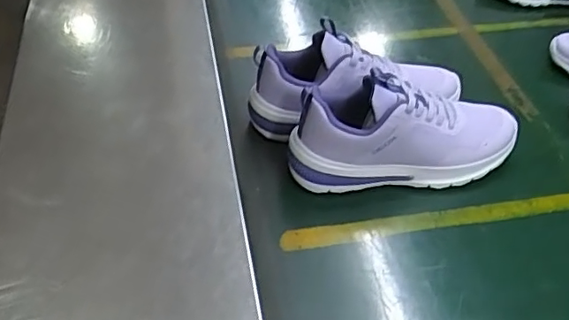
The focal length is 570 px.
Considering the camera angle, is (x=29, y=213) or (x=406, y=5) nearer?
(x=29, y=213)

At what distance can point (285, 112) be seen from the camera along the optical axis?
0.692 meters

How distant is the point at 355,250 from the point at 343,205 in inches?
2.90

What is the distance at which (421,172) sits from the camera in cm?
65.2

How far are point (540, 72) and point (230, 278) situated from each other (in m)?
0.594

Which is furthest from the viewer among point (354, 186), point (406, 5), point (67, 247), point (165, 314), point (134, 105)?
point (406, 5)

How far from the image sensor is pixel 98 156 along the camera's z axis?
26.74 inches

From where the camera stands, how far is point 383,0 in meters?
0.991

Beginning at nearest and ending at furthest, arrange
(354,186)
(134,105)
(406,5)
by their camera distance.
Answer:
1. (354,186)
2. (134,105)
3. (406,5)

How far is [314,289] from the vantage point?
0.567 m

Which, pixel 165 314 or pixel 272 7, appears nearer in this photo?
pixel 165 314

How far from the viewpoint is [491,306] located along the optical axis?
1.830 feet

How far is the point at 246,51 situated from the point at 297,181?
0.260 meters

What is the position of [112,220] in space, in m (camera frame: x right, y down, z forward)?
(-0.179, 0.063, 0.597)

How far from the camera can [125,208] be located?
60.6 cm

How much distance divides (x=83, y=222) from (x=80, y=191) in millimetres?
46

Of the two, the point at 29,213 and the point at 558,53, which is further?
the point at 558,53

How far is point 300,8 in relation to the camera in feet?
3.372

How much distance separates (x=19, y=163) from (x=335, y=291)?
0.389 meters

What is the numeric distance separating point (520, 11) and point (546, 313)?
0.606 m

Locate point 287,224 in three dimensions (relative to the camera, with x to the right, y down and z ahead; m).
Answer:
(0.003, 0.072, 0.635)

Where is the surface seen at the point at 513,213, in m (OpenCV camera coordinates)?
(0.257, 0.060, 0.642)

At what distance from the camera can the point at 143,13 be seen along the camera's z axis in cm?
95.7
